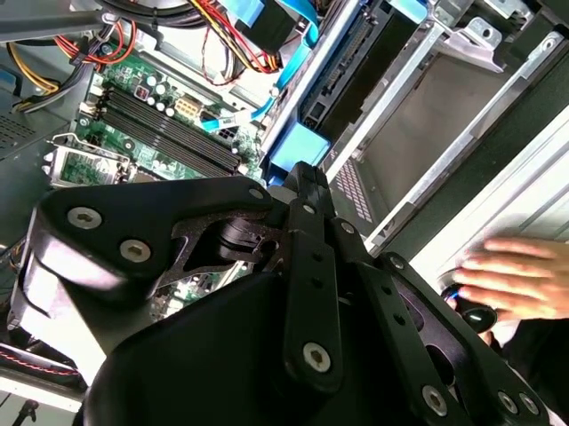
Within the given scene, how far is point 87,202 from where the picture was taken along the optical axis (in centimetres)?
7.6

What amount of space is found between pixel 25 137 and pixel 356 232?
0.297m

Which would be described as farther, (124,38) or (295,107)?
(124,38)

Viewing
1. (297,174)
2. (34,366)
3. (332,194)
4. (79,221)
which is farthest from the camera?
(34,366)

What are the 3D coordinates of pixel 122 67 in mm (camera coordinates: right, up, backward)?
(-139, 124, -300)

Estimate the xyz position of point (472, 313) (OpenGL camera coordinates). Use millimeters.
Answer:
(215, -116, -396)

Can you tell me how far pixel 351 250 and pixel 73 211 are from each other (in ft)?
0.262

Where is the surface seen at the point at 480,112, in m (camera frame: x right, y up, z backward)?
(0.093, 0.047, -0.164)

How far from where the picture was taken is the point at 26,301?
3.08 inches

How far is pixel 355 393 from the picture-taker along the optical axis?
2.74 inches

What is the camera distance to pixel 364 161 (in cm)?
33.5

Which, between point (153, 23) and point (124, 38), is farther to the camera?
point (124, 38)

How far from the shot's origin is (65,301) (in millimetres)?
68

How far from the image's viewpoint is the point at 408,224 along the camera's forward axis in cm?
19.0

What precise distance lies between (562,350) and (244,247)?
2.529 ft

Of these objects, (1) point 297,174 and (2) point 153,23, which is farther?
(2) point 153,23

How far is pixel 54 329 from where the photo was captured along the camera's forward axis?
7.5 cm

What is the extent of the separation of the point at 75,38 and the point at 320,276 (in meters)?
0.281

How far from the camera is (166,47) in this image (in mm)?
301

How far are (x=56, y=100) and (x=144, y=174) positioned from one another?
10.3cm

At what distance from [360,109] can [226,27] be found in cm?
11.6

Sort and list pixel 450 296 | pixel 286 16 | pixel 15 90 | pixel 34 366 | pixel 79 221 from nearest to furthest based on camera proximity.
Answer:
pixel 79 221
pixel 286 16
pixel 34 366
pixel 15 90
pixel 450 296

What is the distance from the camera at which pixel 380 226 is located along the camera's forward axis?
0.199m
